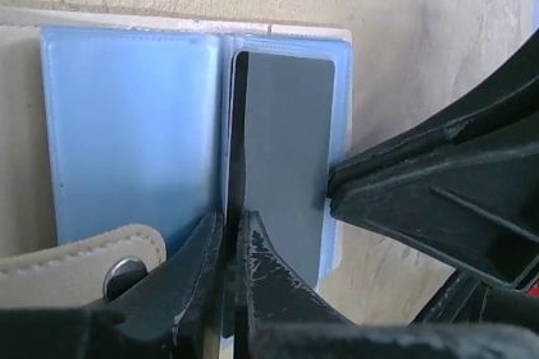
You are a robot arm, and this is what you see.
Is the card holder at (119, 136) closer to the image's left edge than to its right edge?
Answer:
Yes.
For the part of the card holder at (119, 136) to be kept by the crop, which half of the frame should be trimmed off, right or left?
Answer:
Right.
